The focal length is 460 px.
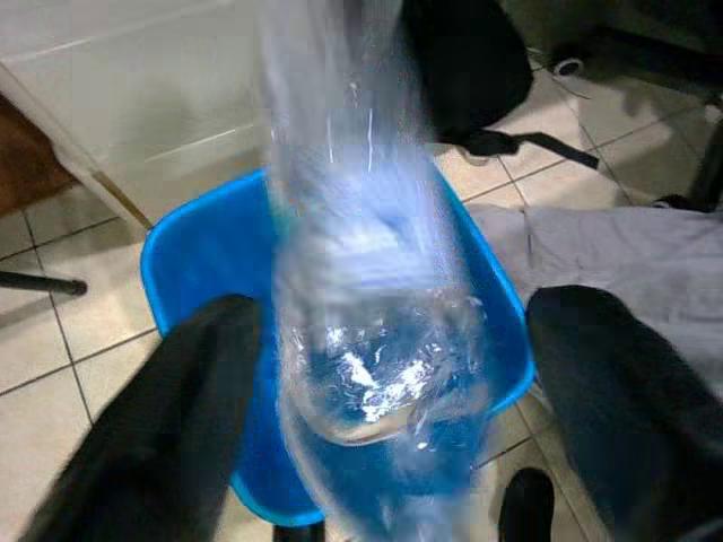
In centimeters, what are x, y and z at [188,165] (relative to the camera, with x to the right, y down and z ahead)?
(-21.1, -12.6, 55.3)

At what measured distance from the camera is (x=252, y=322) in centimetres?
9.4

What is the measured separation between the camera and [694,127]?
0.855 meters

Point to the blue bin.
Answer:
(193, 260)

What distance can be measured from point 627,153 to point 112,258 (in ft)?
3.029

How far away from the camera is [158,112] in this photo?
43.9 cm

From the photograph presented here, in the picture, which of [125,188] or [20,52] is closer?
[20,52]

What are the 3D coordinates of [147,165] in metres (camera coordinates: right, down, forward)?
(-0.246, -0.119, 0.522)

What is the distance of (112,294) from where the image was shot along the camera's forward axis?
735 millimetres

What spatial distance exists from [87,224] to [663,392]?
2.807 feet

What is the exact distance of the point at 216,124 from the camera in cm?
49.7

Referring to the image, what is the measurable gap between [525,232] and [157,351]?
0.730m

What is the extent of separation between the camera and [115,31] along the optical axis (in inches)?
13.14

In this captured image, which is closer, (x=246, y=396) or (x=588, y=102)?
(x=246, y=396)

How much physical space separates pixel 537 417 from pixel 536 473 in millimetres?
81

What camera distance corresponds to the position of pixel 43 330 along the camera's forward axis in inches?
27.90

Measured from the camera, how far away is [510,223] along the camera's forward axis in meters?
0.741

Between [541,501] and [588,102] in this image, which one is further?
[588,102]
